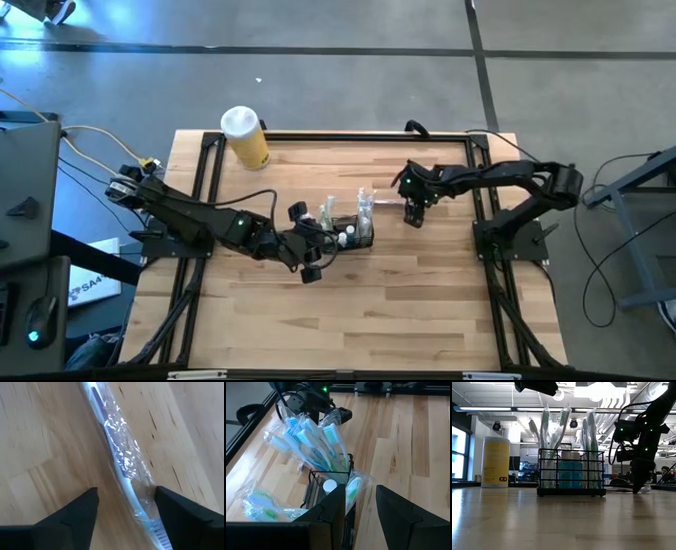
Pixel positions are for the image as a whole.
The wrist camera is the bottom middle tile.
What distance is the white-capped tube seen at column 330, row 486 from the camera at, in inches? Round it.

Roughly 10 inches from the viewpoint.

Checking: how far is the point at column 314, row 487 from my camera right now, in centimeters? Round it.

26 centimeters, roughly.

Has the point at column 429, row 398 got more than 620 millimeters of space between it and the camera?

no

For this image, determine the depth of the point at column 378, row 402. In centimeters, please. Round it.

It's 49 centimeters away.

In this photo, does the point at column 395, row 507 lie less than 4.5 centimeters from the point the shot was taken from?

no

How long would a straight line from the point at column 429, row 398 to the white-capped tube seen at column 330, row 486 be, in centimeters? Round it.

That's roughly 45 centimeters.

